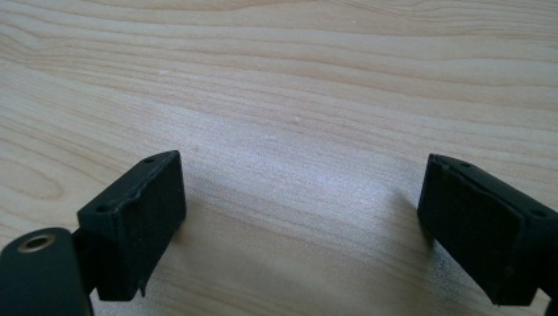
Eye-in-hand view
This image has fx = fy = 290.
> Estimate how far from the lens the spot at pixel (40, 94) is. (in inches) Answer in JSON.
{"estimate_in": 4.8}
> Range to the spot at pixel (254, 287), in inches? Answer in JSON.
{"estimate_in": 3.5}
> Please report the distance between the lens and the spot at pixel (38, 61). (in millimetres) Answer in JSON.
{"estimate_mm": 131}
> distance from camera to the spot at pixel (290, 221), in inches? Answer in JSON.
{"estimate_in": 3.9}
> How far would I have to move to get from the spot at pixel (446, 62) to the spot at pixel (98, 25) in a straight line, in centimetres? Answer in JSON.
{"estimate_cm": 17.1}
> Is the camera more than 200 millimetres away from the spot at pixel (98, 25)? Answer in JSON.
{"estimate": false}
